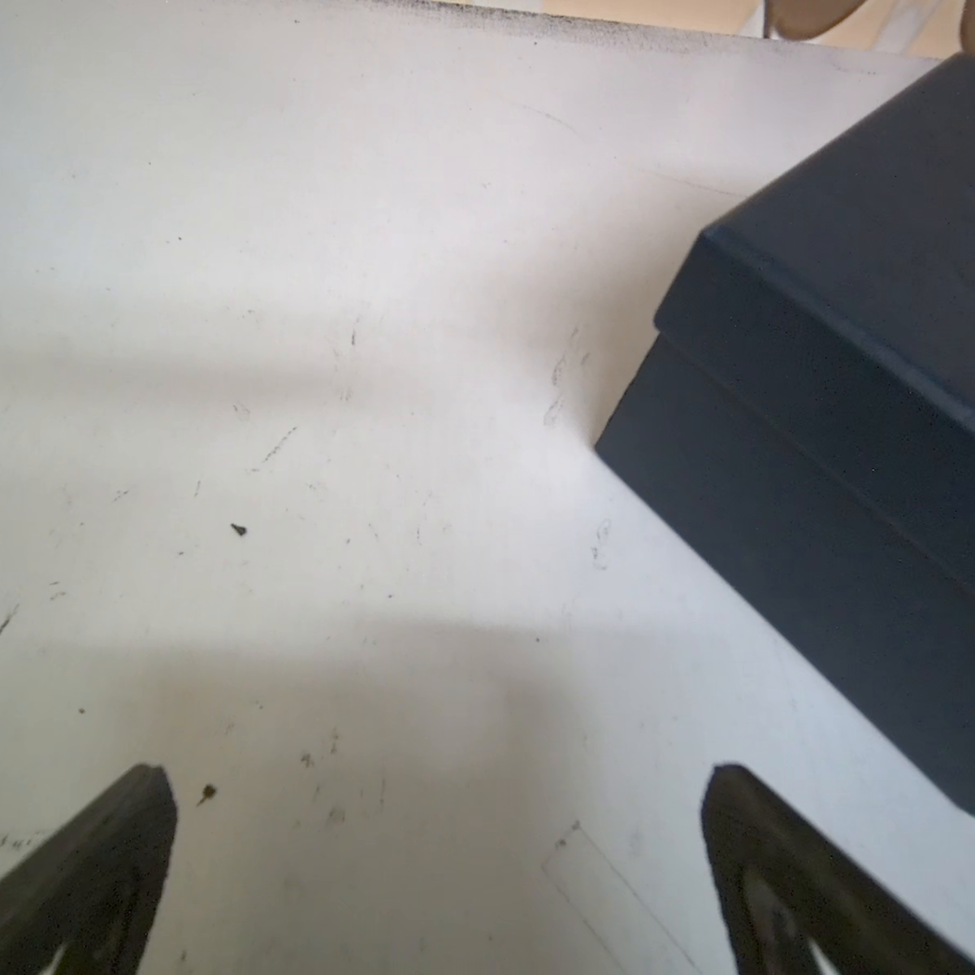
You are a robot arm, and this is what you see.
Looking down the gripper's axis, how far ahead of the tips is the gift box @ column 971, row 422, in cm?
It's 2.4 cm.
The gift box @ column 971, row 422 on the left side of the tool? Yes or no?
No.
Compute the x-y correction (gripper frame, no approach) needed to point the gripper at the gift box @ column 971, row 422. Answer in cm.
The gripper should go 9.0 cm right and 5.5 cm up.
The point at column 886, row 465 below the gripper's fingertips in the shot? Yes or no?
No.
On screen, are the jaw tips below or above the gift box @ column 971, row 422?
The jaw tips appear below the gift box @ column 971, row 422 in the shot.
